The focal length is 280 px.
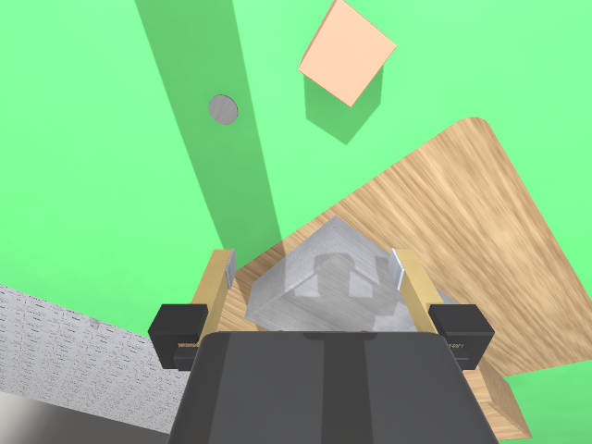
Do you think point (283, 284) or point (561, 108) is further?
point (283, 284)

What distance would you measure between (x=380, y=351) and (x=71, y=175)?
29.9 cm

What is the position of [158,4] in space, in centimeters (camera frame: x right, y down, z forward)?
(-8.3, -13.1, 17.0)

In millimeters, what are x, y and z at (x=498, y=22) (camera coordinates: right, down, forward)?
(116, -114, 162)

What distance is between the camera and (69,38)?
0.612 ft

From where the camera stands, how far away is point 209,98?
0.670 ft

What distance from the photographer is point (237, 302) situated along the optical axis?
1.227 ft

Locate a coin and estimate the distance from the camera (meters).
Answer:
[223,109], 0.206 meters

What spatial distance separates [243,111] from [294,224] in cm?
11.4

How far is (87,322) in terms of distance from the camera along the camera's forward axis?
1.843m

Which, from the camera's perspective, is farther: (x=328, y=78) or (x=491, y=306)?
(x=491, y=306)

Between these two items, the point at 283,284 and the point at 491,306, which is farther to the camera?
the point at 491,306

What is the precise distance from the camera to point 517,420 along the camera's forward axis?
385 mm

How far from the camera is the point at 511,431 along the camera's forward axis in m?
0.422

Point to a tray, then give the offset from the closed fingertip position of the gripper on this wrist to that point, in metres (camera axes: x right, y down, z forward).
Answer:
(331, 287), offset (0.030, 0.052, 0.139)

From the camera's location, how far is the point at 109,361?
2246 mm

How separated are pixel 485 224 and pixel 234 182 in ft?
0.750

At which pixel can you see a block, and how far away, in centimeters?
(345,53), 14.7 centimeters

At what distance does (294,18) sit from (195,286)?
1.002ft

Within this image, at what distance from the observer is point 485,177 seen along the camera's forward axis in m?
0.225
